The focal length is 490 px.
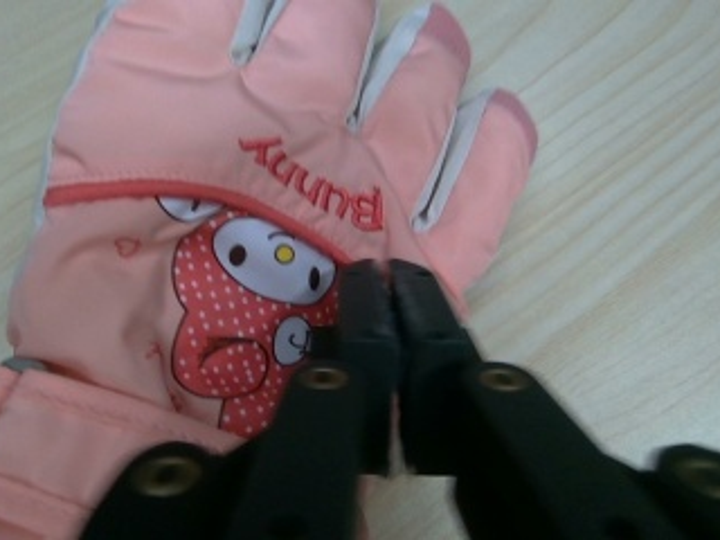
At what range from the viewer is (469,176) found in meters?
0.12

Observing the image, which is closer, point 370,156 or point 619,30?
point 370,156

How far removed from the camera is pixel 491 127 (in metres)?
0.13

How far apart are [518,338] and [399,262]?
56 mm

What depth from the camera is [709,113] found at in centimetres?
15.6

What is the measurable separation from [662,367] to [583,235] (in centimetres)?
4.0

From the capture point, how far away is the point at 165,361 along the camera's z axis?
78 millimetres

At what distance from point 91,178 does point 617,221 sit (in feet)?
0.44

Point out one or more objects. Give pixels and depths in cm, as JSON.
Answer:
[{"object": "bunny glove", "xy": [235, 226], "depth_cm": 9.1}]

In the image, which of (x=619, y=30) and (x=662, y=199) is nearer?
(x=662, y=199)

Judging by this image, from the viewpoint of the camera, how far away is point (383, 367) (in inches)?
2.86

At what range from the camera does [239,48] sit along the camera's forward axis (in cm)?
9.3

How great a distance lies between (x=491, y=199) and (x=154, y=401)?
8.7 centimetres

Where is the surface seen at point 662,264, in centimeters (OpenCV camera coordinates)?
(8.5, -0.2, 14.0)

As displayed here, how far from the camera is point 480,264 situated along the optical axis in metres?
0.12

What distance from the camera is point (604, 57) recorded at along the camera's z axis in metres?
0.16

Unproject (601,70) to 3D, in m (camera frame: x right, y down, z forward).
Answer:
(0.078, -0.065, 0.161)

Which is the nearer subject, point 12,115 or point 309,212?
point 309,212
